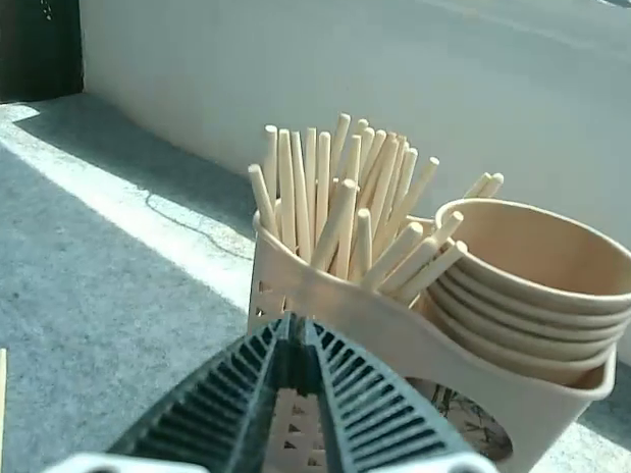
- Work out how far the point at column 121, row 381 is from the point at column 35, row 338. I need it in centimeters. A rough figure will do.
= 7
- Give the 3D distance separating the point at column 388, row 160 and the point at column 49, row 401. I need it in centimeters. A rough figure will do.
= 24
- what is distance of the point at column 121, row 381 to the camera
I need it in centimeters. A rough figure will do.
= 30
- For this image, determine the depth of the point at column 274, row 57. I need it in centimeters. A rough figure will do.
= 50
- Say whether the point at column 35, row 338 sits closer to the lens than the point at column 388, row 160 does. Yes or no?
= No.
- Measure the straight-line distance from the point at column 371, row 113 to the point at column 274, row 57. I need it in centimeters. A rough figure will do.
= 13
- How far does the camera sit from the point at column 49, row 401, in centimeters? A rough figure will do.
= 28
